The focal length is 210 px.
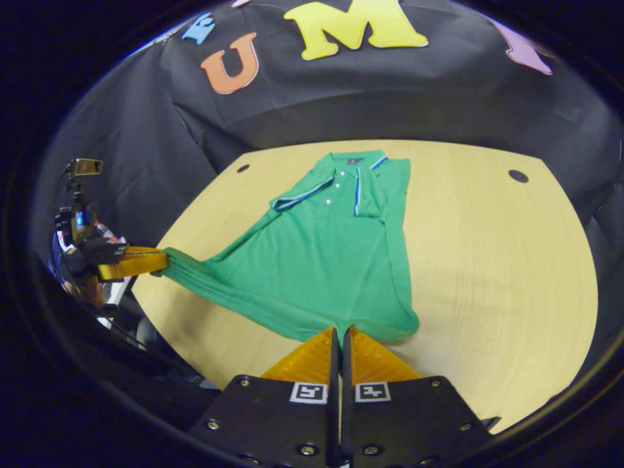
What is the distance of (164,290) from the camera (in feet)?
1.340

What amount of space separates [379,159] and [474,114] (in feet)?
1.043

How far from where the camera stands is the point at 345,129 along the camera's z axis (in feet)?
1.864

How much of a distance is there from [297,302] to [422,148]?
1.697 feet

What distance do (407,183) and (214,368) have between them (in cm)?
51.9

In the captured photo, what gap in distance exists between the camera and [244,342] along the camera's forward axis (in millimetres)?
259

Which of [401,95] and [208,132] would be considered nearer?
[401,95]

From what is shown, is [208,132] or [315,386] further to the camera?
[208,132]

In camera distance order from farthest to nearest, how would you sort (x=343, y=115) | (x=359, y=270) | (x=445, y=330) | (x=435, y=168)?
(x=343, y=115) → (x=435, y=168) → (x=359, y=270) → (x=445, y=330)

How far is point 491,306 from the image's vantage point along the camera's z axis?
171 mm

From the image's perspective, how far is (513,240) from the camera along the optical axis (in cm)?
20.9

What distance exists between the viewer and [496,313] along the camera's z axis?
0.162 meters

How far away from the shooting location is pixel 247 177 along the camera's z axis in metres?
0.643

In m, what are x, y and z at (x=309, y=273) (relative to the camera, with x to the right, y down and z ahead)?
(-0.005, 0.066, 0.305)

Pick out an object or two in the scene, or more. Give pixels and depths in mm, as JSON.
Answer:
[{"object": "table", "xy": [494, 260], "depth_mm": 208}, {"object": "green polo shirt", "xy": [325, 260], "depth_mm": 313}]

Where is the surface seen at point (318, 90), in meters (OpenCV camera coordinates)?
(0.000, -0.480, 0.472)

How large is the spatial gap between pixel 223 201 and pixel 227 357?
1.583 ft

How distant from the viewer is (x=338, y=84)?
434 mm
